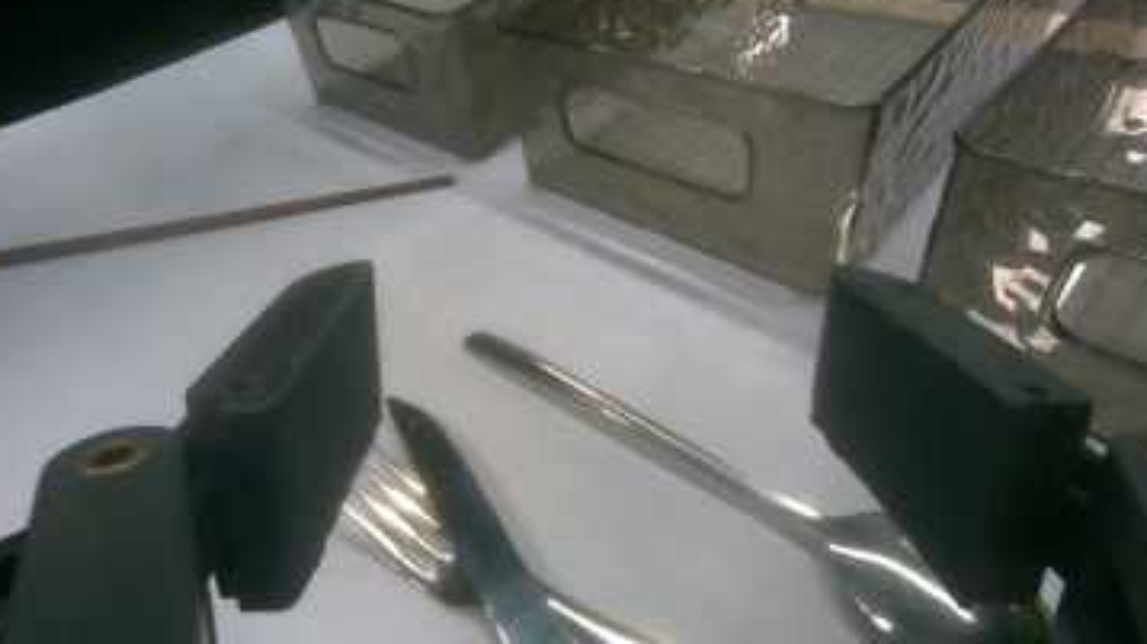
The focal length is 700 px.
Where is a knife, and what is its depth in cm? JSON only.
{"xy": [504, 581], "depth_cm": 17.3}
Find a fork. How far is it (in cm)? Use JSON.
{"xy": [386, 507], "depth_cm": 20.5}
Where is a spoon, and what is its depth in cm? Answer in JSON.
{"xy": [857, 543], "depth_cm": 18.0}
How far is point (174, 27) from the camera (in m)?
0.680
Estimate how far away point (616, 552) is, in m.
0.187
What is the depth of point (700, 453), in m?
0.207
